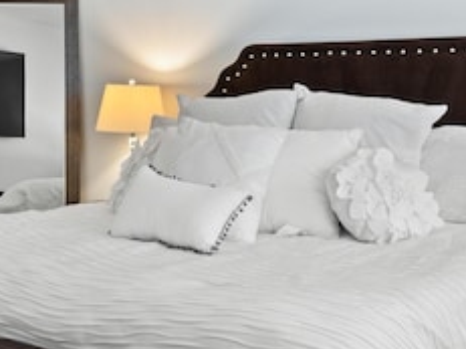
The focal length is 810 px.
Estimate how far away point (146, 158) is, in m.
3.143
